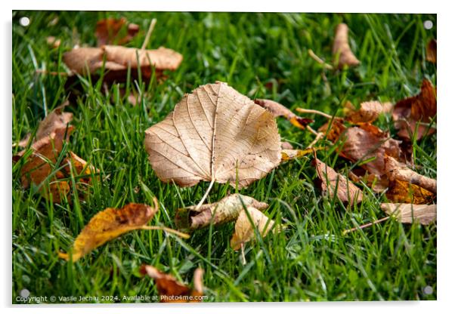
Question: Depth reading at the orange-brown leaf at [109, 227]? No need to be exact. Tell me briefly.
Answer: About 56 cm.

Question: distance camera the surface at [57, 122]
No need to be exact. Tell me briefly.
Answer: Somewhere near 67 cm.

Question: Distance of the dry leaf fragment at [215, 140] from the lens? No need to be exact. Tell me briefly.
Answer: About 61 cm.

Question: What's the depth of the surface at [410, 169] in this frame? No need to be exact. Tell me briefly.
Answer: 65 cm, roughly.

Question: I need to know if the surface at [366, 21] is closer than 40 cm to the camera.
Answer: no

